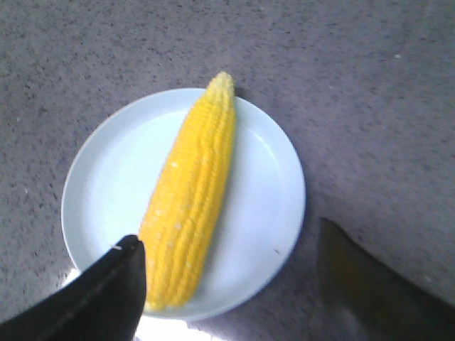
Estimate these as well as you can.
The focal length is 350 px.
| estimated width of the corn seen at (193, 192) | 4.7 centimetres |
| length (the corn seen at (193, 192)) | 17.9 centimetres |
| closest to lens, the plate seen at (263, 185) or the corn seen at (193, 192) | the corn |
